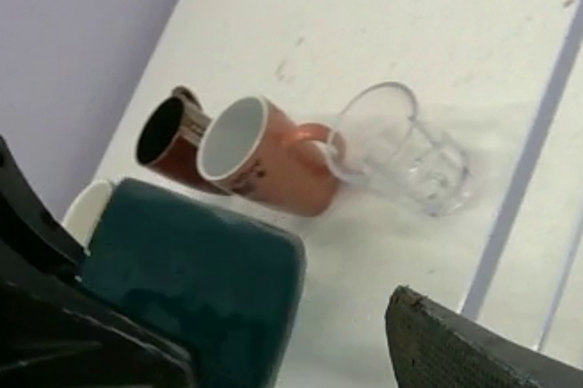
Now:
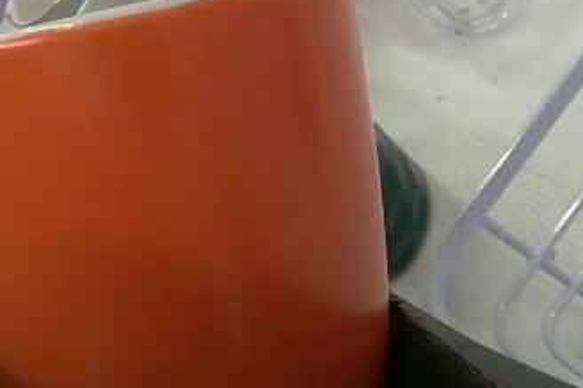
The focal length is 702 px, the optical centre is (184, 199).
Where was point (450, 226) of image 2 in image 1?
hidden
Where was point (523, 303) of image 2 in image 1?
out of view
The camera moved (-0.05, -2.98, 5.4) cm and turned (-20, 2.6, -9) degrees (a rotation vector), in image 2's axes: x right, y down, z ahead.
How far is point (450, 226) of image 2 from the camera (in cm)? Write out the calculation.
In image 1: hidden, so can't triangulate
Estimated depth ≈ 32.8 cm
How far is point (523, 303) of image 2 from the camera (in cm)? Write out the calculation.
In image 1: out of view, so can't triangulate
Estimated depth ≈ 29.4 cm
